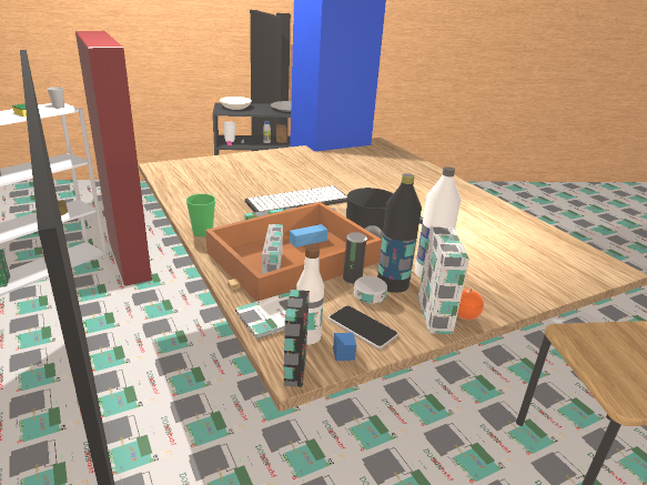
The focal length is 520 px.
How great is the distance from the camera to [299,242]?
1.538 metres

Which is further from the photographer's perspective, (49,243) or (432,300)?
(432,300)

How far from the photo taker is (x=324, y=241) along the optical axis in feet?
5.206

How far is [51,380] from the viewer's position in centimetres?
205.7

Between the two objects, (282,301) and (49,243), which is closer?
(49,243)

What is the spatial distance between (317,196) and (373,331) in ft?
2.508

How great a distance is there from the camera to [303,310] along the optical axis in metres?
0.976

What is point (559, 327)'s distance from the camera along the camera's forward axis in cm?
179.0

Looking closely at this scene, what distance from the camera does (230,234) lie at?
1496mm

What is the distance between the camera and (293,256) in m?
1.492

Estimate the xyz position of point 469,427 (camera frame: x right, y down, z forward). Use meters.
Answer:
(0.558, 0.707, 1.968)

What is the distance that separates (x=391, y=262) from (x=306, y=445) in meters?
0.890

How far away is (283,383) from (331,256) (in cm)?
42.5

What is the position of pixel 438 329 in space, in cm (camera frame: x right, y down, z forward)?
(27.1, 20.3, 121.1)

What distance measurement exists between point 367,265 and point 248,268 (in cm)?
36.7

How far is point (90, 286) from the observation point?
104.15 inches

